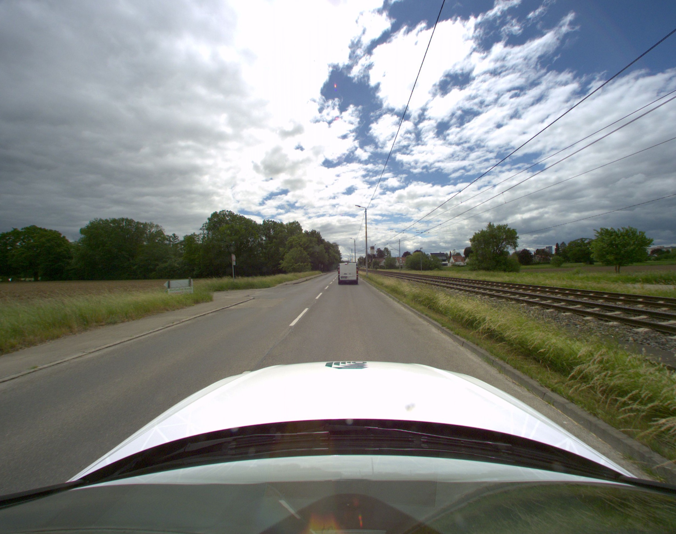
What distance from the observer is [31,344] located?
5547 mm

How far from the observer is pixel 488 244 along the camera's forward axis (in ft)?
145

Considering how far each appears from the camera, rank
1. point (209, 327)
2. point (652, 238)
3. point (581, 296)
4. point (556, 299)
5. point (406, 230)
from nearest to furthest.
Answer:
point (209, 327) < point (556, 299) < point (581, 296) < point (652, 238) < point (406, 230)

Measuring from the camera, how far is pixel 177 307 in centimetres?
1048

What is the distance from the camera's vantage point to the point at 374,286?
19.6 meters

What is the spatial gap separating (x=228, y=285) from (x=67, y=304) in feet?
47.3

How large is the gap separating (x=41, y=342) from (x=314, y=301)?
7.96 meters

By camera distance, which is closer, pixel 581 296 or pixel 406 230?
pixel 581 296

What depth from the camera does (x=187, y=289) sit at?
1275cm

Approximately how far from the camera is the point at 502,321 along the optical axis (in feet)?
13.9

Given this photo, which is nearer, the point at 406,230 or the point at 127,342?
the point at 127,342

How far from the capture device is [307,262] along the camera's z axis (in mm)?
79240

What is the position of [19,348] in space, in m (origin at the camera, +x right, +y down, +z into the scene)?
(-6.80, 1.72, 5.32)

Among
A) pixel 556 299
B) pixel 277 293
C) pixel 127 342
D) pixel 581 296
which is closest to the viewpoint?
pixel 127 342

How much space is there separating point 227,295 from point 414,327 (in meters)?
14.6

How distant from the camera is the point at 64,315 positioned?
6.78 m

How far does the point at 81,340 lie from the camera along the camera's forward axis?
5.98 metres

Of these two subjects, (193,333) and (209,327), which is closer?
(193,333)

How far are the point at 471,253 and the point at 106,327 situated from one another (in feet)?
174

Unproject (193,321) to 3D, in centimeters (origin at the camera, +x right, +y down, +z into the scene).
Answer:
(-470, 175, 797)

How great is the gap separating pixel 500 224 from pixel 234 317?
47435mm

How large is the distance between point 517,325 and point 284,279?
28.2m

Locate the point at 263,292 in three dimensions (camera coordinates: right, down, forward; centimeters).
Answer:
(-605, 199, 1919)
